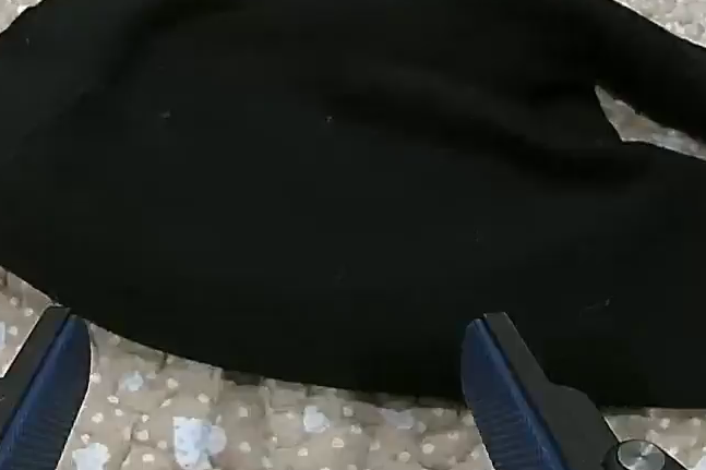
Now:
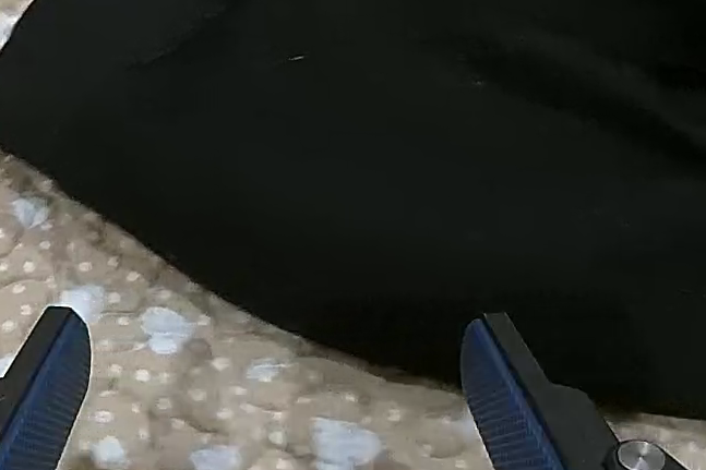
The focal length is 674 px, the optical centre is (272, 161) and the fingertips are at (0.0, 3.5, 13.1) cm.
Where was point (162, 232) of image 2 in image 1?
[52, 279]
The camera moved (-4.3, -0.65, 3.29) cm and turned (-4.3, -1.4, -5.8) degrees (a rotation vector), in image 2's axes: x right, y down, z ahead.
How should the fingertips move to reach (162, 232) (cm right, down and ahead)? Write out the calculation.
Same point in image 1: (52, 279)
Lens distortion: too large to triangulate
Depth by eye ≈ 18.8 cm
Right of the camera = (x - centre x) × depth / focal length = (162 - 272) × 18.8 / 674 = -3.1 cm
Down from the camera = (y - centre y) × depth / focal length = (232 - 161) × 18.8 / 674 = 2.0 cm
From the fingertips = (right, down, depth) - fingertips = (-3.1, 2.0, 18.8) - (0.0, 3.5, 13.1) = (-3.1, -1.5, 5.7) cm
If I closed now, would that point be between the fingertips? no
